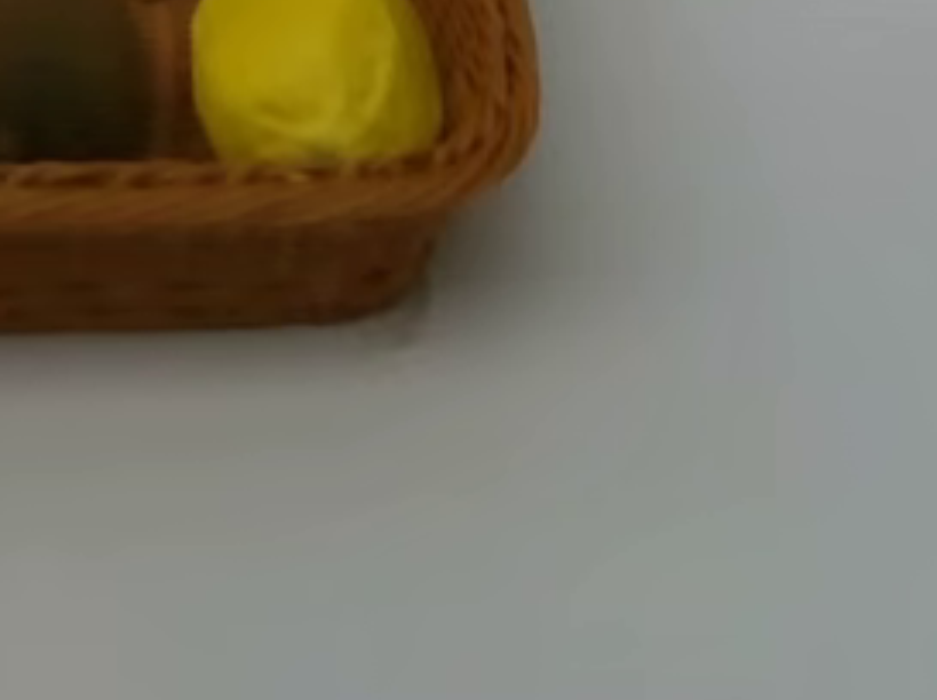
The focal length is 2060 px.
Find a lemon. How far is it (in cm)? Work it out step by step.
Position in the image: (307, 36)
Endpoints: (195, 61), (428, 40)
Size in pixels = √((428 - 195)² + (61 - 40)²) = 234 px
Real size ≈ 5.4 cm
Distance = focal length · real size / size in pixels = 2060 · 5.4 / 234 = 47.5 cm
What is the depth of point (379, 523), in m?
0.454
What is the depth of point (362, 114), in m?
0.461
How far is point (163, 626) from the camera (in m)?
0.434
